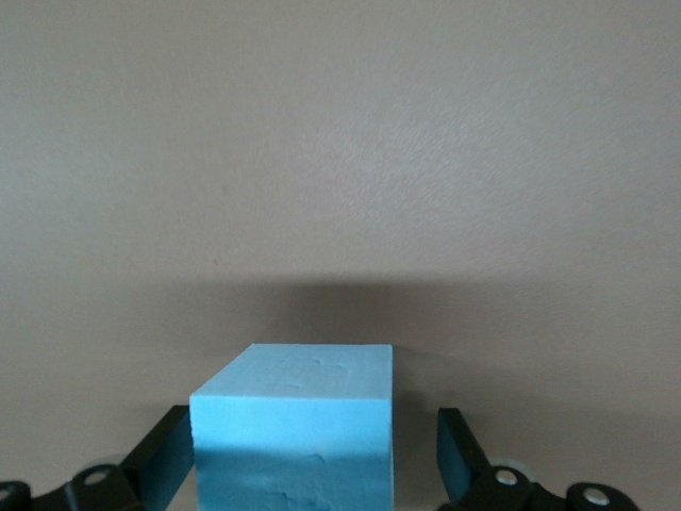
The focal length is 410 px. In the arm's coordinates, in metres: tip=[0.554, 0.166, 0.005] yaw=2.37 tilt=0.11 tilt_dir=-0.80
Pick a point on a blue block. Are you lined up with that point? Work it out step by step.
Blue block: pixel (293, 426)
Where the gripper would land: (317, 416)
Gap right in the picture ≈ 0.001 m
Gap up in the picture ≈ 0.019 m, after correcting for the viewing angle (in raw pixels, the point is below the landing spot)
Picture right, in the arm's axes = (cos(yaw), sin(yaw)) = (cos(2.37), sin(2.37)) = (-0.717, 0.697)
Picture up, in the arm's axes = (-sin(yaw), cos(yaw)) = (-0.697, -0.717)
Move = gap right × picture right + gap up × picture up = 0.001 × (-0.717, 0.697) + 0.019 × (-0.697, -0.717) = (-0.014, -0.013) m
New position = tip + move = (0.554, 0.166) + (-0.014, -0.013) = (0.540, 0.153) m
Distance to move = √((-0.014)² + (-0.013)²) = 0.019 m
Lined up (within 0.02 m)? 0.019 < 0.02, so yes
